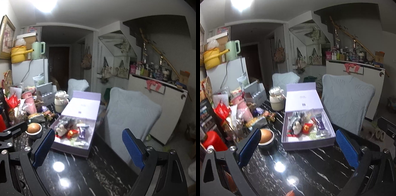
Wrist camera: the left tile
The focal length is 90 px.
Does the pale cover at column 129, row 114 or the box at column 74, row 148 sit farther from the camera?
The pale cover
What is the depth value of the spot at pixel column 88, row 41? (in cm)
221.8 centimeters
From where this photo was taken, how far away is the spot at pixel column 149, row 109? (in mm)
521 millimeters
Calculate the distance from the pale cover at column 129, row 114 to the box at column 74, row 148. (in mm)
441 millimeters
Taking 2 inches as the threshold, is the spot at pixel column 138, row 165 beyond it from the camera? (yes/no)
Yes
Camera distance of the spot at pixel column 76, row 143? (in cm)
38.0 centimeters
